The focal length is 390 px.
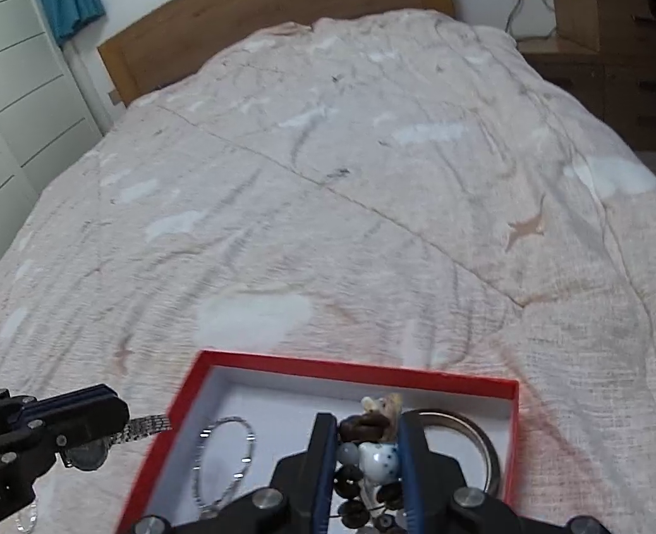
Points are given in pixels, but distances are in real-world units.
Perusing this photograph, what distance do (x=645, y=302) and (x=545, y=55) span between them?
1301 mm

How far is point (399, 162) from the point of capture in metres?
0.442

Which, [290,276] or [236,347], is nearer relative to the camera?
[236,347]

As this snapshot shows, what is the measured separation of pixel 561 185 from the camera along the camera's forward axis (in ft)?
0.948

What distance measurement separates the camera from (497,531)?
0.185 ft

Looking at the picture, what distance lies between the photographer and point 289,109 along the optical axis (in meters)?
0.751

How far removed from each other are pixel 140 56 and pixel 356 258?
182.4cm

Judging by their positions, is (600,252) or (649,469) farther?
(600,252)

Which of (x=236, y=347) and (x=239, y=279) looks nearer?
(x=236, y=347)

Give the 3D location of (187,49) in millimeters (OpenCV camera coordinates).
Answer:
(-652, -1003, 1484)

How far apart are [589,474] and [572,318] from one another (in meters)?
0.095

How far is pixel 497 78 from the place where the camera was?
52.8 centimetres

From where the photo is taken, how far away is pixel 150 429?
17.0cm

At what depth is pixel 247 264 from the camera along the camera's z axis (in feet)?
1.214

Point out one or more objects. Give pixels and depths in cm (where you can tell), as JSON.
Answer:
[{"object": "red box", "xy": [355, 368], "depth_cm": 20.7}, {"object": "bead bracelet", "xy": [371, 466]}]

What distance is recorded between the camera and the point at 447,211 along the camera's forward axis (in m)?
0.332

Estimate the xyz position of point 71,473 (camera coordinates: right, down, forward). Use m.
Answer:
(-0.233, 0.167, 0.249)

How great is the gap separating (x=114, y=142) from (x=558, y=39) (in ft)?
5.738
